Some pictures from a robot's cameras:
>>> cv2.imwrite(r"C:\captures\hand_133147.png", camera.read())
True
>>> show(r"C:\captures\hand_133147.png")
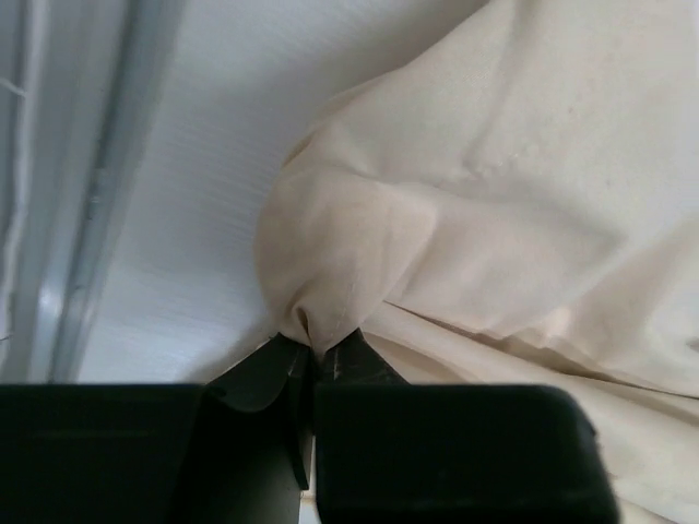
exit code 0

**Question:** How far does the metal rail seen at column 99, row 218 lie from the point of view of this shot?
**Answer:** 0.147m.

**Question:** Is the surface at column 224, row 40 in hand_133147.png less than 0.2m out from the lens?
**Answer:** Yes.

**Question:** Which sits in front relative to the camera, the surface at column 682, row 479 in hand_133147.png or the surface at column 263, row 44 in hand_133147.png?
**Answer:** The surface at column 263, row 44 in hand_133147.png.

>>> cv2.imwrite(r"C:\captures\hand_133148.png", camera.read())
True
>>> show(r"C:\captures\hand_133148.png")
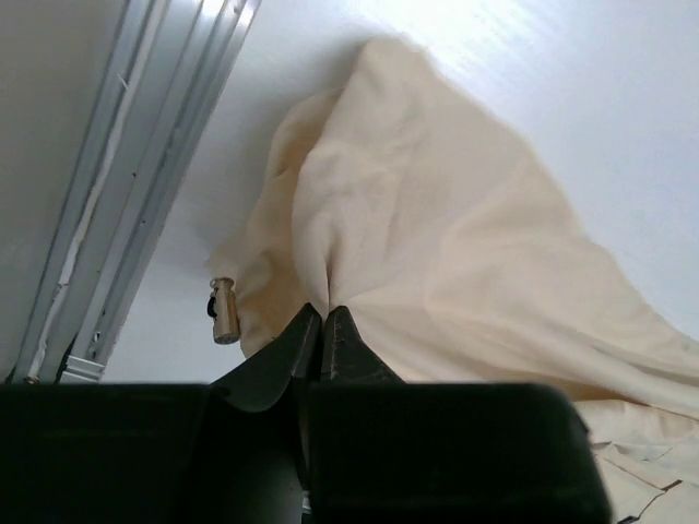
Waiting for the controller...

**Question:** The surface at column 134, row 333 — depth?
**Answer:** 0.302m.

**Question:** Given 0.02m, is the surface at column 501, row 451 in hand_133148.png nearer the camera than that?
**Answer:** No.

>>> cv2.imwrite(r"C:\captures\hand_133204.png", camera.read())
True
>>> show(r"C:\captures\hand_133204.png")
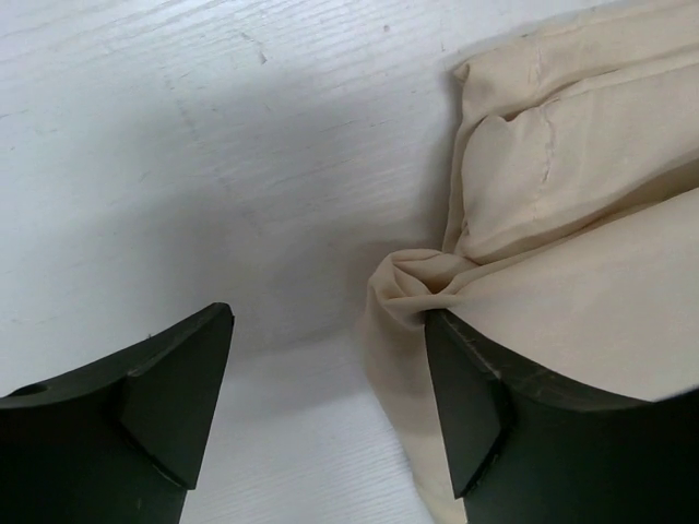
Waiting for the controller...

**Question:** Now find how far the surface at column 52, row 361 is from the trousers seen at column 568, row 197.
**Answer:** 0.214m.

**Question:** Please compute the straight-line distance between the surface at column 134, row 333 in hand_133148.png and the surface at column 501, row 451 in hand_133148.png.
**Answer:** 0.316m.

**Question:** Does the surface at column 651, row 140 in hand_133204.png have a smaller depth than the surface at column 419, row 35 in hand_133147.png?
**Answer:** No.

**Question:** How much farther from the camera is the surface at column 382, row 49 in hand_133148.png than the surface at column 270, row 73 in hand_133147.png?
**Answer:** 0.098m.

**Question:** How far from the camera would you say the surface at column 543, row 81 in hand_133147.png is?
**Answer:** 0.108m.

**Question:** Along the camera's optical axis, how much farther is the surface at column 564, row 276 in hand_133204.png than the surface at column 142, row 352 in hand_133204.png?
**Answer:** 0.054m.

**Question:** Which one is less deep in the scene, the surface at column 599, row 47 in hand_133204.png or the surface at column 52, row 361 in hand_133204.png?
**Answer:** The surface at column 599, row 47 in hand_133204.png.

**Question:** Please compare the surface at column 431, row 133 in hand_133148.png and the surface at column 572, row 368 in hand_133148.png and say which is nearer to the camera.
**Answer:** The surface at column 431, row 133 in hand_133148.png.

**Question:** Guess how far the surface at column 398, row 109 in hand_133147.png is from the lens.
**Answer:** 0.112m.

